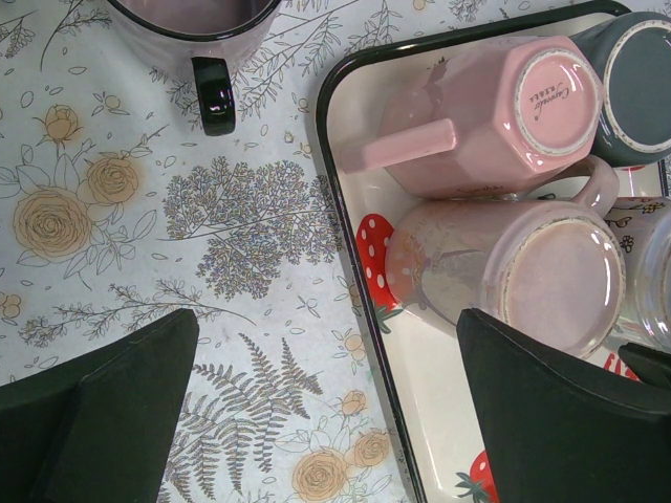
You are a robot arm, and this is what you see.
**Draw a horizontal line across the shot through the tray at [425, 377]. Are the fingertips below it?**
No.

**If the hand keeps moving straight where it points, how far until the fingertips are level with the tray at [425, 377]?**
The axial distance from the jaws to the tray at [425, 377] is 6.1 cm.

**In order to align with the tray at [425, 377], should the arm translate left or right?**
Measured against the claw, the tray at [425, 377] lies right.

